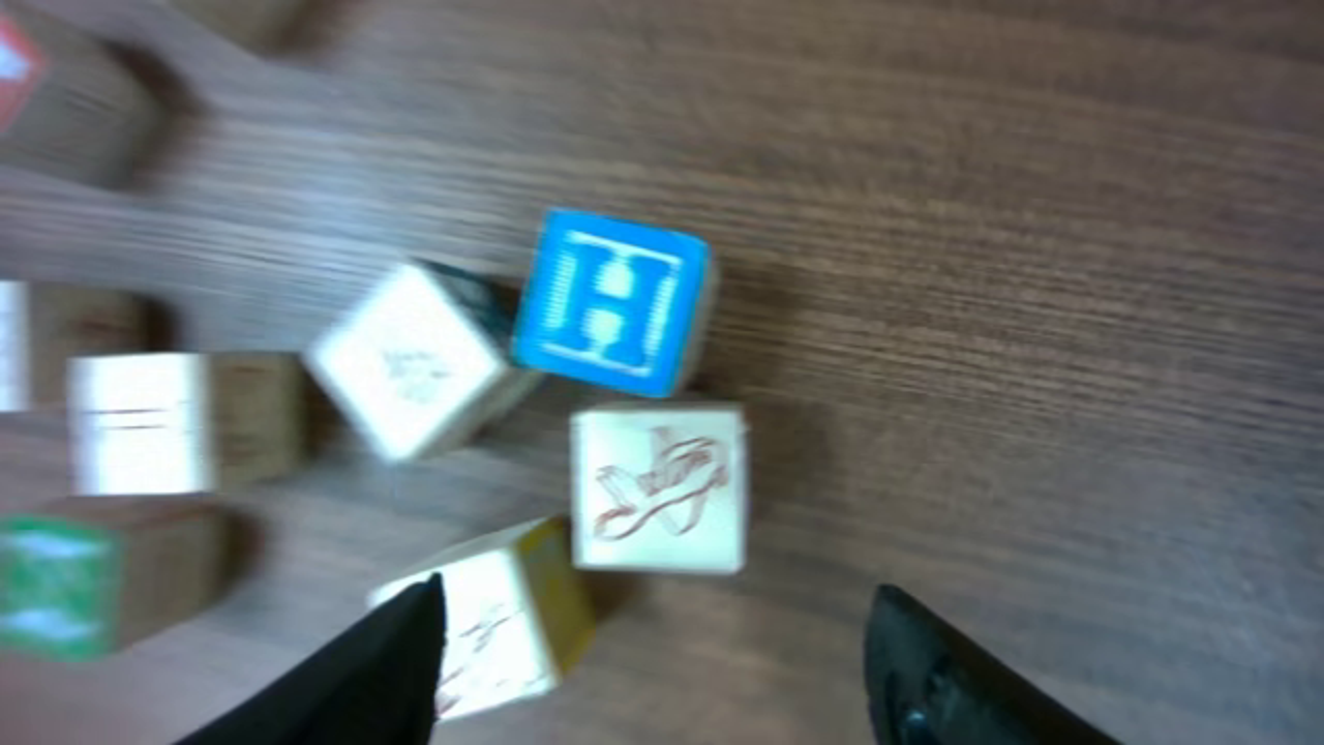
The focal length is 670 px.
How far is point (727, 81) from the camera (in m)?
0.151
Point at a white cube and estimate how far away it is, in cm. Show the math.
Location: (187, 421)
Opposite edges: (185, 355), (189, 492)
Span in pixels = sqrt((189 - 185)**2 + (492 - 355)**2) = 137 px
Actual span ~ 2.9 cm
Distance from the camera = focal length * actual span / span in pixels = 670 * 2.9 / 137 = 14.2 cm
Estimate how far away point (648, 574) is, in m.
0.157
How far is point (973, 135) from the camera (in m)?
0.143
